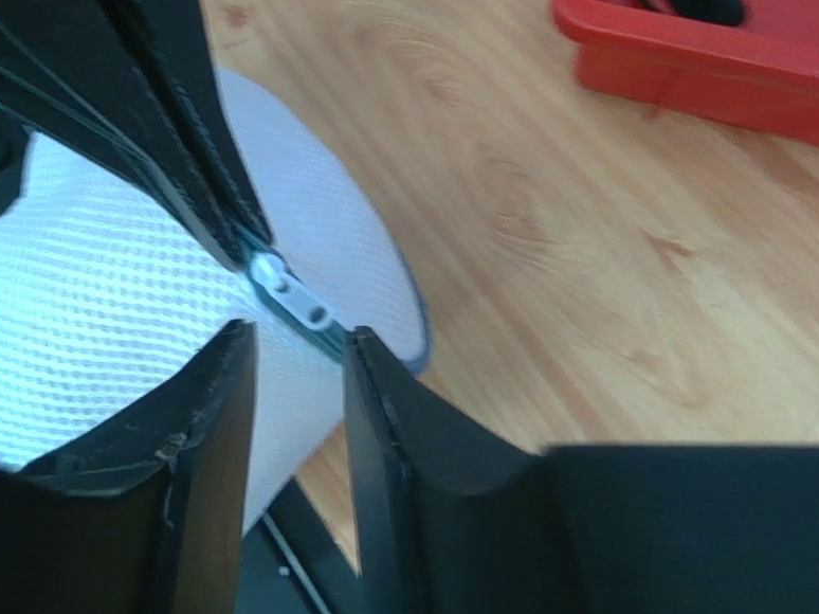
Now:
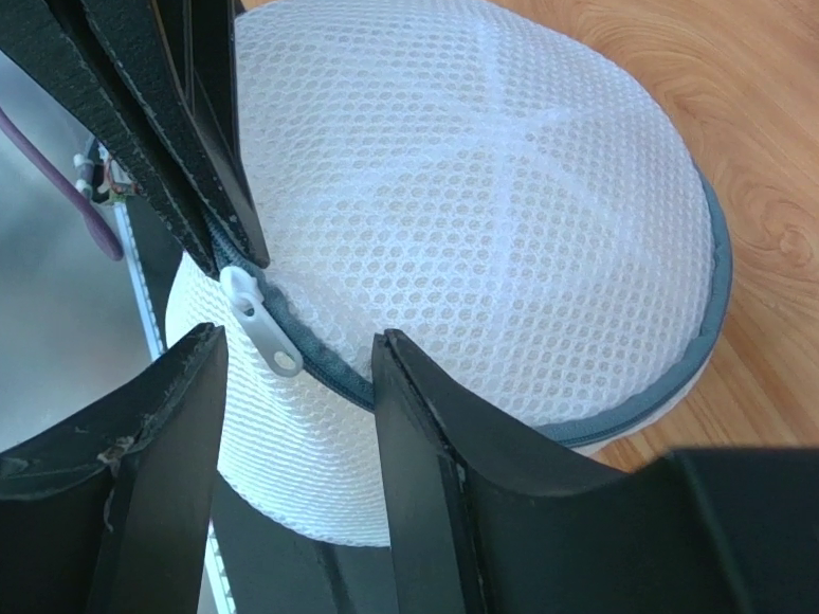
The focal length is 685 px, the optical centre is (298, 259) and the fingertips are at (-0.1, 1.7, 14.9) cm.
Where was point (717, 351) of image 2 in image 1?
[475, 306]
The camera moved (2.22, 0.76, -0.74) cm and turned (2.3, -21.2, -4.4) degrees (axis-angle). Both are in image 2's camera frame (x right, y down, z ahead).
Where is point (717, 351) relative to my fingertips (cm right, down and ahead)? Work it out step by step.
In image 1: (475, 306)
Lens distortion: small
Corrected for the turn = (475, 306) rotated by (-2.3, 21.2, 4.4) degrees = (785, 373)
Parallax in x = 785 - 717 = 68 px
Pixels from centre = 785 - 298 = 487 px
Depth = (focal length * move right - pixels from centre * move ahead) / parallax = (685 * 2.22 - 487 * (-0.74)) / 68 = (1520.7 - (-360.38)) / 68 = 1881.08 / 68 = 27.7 cm
Right of the camera ~ 17.2 cm
Down from the camera ~ 3.8 cm
Offset = (right, down, depth) - fingertips = (17.2, 3.8, 27.7) - (-0.1, 1.7, 14.9) = (17.3, 2.1, 12.8) cm
Between the fingers? no
